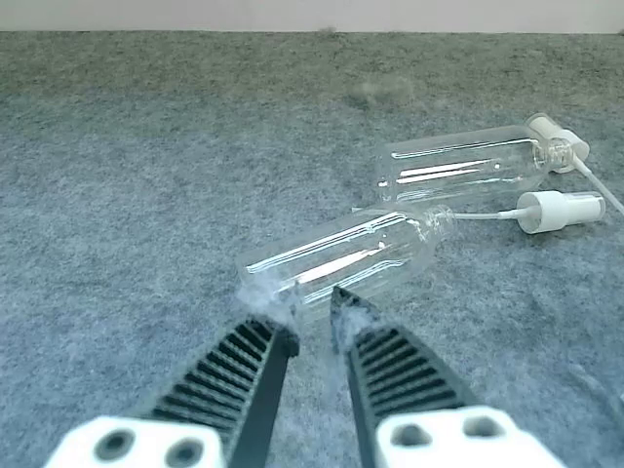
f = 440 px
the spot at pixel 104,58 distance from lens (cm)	40.2
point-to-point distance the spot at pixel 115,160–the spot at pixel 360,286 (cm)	19.6
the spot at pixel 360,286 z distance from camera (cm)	23.1
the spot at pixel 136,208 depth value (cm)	27.6
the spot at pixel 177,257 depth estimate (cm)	24.9
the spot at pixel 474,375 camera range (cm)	19.8
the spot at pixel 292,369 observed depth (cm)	20.4
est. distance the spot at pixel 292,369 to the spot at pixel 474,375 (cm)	8.2
